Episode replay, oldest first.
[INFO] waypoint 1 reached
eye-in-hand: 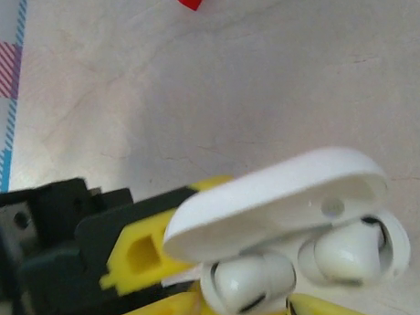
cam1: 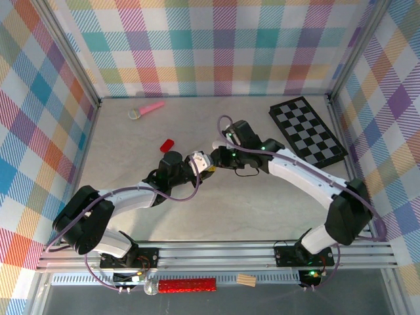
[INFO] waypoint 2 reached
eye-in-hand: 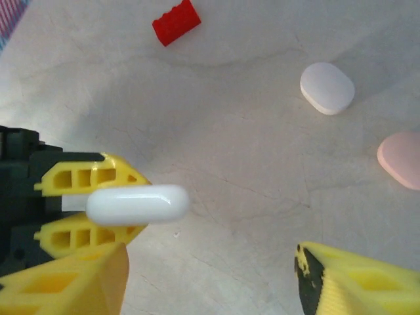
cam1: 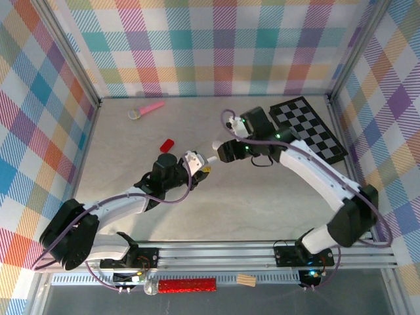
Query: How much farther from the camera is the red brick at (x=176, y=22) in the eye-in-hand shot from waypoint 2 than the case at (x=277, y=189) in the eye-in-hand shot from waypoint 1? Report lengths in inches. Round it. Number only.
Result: 11
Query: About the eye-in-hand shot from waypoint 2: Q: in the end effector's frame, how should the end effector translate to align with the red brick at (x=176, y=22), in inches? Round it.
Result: 2 left, then 3 up
